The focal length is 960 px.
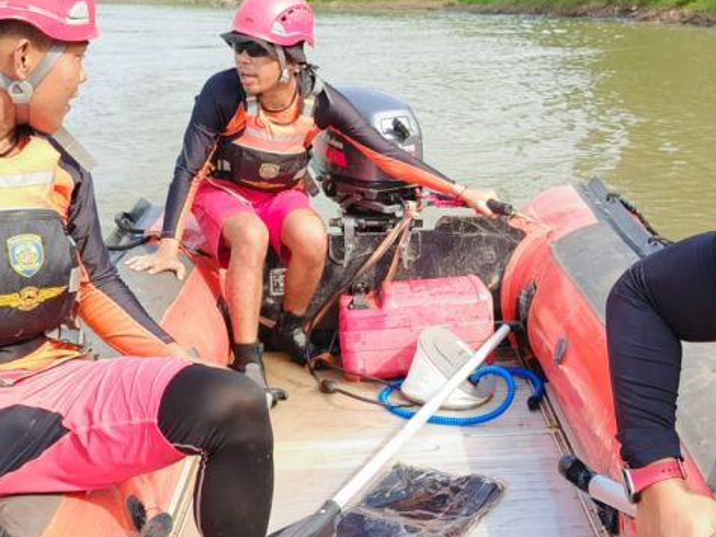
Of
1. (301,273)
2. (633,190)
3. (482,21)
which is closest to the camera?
(301,273)

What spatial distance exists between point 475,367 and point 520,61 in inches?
501

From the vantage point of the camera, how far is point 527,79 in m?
13.2

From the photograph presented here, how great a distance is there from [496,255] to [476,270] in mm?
101

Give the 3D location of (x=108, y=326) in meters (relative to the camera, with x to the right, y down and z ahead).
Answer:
(-0.56, 0.13, 2.24)

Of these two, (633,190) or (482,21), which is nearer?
(633,190)

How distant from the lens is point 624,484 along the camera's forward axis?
1678 millimetres

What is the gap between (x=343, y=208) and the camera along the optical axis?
13.3 ft

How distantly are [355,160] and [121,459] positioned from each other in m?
2.22

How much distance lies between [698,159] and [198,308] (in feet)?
19.8

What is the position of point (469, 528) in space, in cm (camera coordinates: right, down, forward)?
(30, 69, 257)

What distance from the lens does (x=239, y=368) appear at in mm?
3482

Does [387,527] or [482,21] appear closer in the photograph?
[387,527]

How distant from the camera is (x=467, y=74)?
46.0ft

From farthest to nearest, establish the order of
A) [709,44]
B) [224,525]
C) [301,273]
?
[709,44], [301,273], [224,525]

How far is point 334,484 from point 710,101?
349 inches

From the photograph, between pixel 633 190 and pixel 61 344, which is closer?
pixel 61 344

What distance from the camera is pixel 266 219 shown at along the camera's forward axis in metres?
3.72

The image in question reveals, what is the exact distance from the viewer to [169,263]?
3364mm

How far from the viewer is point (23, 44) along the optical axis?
191 centimetres

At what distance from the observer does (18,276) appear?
1.93m

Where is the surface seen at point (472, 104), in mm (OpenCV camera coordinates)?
(1387, -1988, 11481)

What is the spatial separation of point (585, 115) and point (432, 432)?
7.89 meters
